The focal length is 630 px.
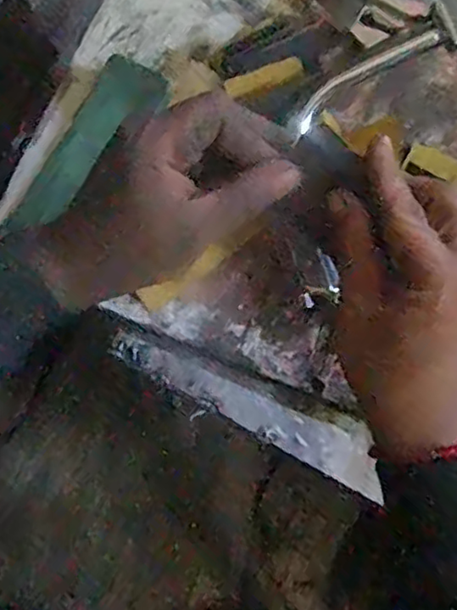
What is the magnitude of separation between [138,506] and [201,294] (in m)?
0.164

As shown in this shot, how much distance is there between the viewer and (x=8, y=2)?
0.752m

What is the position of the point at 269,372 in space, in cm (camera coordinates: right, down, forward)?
(3.3, 5.2, 52.3)

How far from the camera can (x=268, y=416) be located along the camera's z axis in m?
0.521

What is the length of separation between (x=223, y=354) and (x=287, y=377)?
5.5 cm

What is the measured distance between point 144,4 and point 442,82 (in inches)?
11.36

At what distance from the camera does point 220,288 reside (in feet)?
1.721

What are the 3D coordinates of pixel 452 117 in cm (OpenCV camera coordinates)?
(20.2, -16.9, 54.2)

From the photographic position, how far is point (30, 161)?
552 mm

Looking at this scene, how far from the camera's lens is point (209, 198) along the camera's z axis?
0.993 ft

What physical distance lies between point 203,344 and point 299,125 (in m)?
0.195

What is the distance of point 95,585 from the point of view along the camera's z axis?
47.9cm

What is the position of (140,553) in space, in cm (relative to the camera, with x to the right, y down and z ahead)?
(-6.3, 17.4, 48.7)

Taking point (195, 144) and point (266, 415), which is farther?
point (266, 415)

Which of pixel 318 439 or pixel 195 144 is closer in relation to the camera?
pixel 195 144

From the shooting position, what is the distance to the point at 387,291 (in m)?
0.301

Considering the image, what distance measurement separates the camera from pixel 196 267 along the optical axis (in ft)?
1.719

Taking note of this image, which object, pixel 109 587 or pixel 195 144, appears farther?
pixel 109 587

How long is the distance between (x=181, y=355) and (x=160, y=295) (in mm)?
51

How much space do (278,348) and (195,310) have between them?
0.075 meters

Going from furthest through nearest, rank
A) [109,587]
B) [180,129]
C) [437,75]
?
[437,75]
[109,587]
[180,129]

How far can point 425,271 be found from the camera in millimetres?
284

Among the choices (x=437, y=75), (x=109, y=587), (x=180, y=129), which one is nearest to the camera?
(x=180, y=129)
